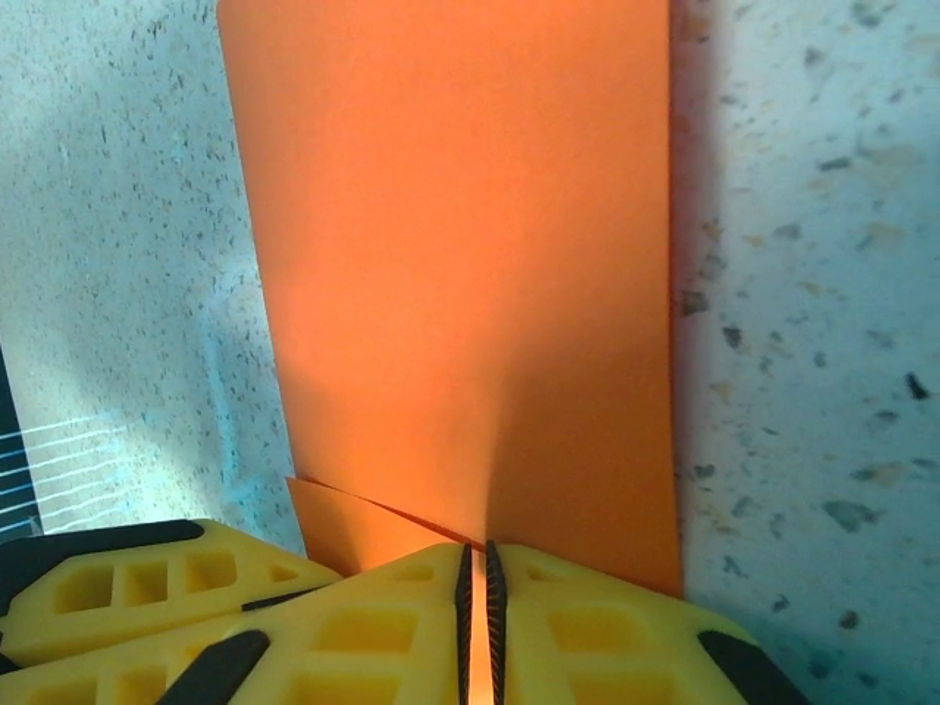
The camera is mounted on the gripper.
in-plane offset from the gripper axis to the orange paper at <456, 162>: 4 millimeters left; 61 millimeters up
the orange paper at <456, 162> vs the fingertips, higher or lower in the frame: higher
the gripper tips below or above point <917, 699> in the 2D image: above
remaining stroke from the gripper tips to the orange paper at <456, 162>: 21 millimeters
